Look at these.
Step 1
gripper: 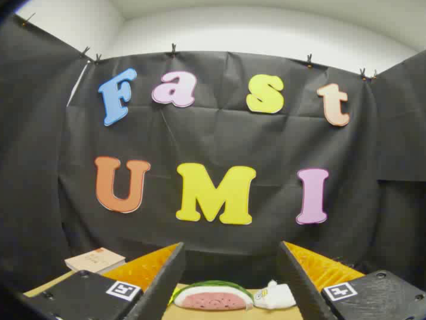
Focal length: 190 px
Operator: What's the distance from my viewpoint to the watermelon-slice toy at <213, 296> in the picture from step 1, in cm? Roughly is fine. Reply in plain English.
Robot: The camera is separated from the watermelon-slice toy at <213, 296> in the picture from step 1 by 51 cm.
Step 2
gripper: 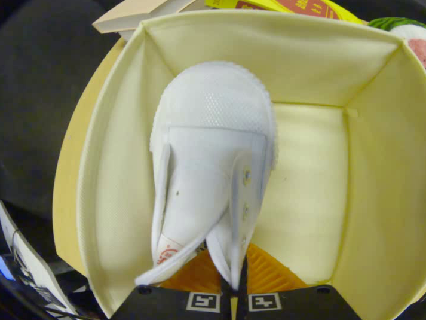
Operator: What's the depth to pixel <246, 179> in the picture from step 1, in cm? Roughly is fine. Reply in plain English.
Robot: The camera sees pixel <246, 179> in the picture from step 1 at a depth of 86 cm.
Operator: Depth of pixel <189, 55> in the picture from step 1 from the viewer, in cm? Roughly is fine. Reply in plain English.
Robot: The range from the camera to pixel <189, 55> in the picture from step 1 is 99 cm.
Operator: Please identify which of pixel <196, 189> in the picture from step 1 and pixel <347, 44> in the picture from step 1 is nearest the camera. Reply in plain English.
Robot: Between pixel <196, 189> in the picture from step 1 and pixel <347, 44> in the picture from step 1, the one closer to the camera is pixel <196, 189> in the picture from step 1.
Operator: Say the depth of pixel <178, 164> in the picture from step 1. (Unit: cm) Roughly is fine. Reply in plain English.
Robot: The range from the camera to pixel <178, 164> in the picture from step 1 is 90 cm.
